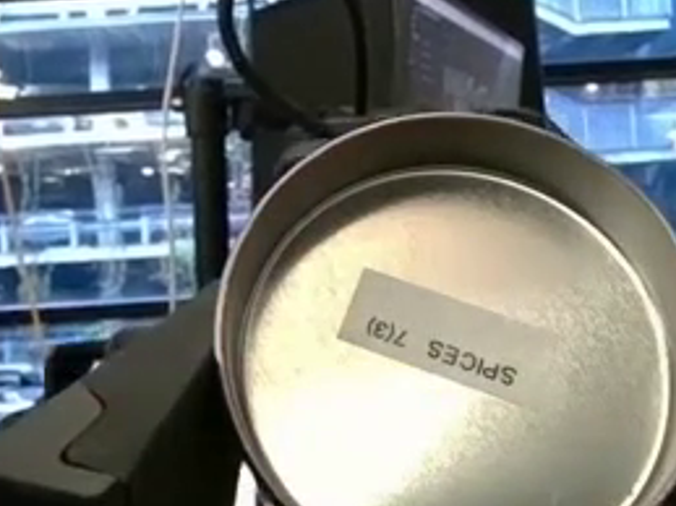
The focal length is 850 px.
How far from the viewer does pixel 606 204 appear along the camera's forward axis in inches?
3.66

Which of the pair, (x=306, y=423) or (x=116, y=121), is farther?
(x=116, y=121)

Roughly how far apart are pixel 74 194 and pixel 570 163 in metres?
3.371

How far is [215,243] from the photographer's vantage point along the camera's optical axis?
3.694 feet

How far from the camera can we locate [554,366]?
8.8cm

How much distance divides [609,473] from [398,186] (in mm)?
38

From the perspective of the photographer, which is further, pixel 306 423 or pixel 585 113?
pixel 585 113

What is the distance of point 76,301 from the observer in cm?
332.1

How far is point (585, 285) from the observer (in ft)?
0.301

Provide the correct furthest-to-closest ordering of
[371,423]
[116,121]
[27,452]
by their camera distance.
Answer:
[116,121] > [371,423] > [27,452]

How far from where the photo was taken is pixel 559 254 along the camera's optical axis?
9.4cm

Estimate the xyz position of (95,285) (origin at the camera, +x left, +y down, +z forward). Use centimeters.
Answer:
(94.3, 12.1, 332.1)

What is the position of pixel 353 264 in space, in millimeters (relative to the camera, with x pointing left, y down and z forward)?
(-2, 1, 94)

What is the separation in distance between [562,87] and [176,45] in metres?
1.544

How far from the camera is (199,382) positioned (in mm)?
79

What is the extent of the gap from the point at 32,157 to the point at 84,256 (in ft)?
1.423

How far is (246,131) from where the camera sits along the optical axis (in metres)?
1.237

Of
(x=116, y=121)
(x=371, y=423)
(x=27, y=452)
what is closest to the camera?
(x=27, y=452)

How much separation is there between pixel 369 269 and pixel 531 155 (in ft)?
0.074

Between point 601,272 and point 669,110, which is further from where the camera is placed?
point 669,110

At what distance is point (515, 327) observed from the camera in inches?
3.55

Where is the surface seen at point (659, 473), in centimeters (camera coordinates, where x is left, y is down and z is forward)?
(-3.1, 2.1, 8.4)
